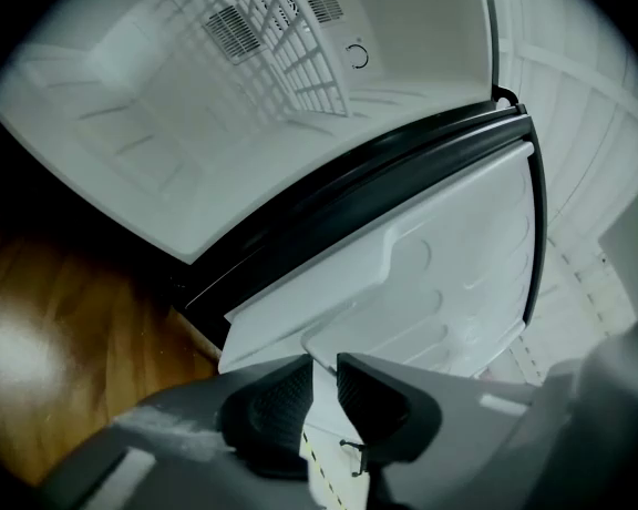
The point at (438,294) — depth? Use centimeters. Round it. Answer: The point at (438,294) sits about 15 cm away.
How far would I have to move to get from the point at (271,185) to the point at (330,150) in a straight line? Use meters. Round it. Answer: roughly 0.06 m
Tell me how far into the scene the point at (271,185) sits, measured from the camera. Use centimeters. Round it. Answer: The depth is 13 cm.
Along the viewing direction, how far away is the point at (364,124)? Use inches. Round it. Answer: About 5 in.
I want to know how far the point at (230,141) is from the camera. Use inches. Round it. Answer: 10 in from the camera.
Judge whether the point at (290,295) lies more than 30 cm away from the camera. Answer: no
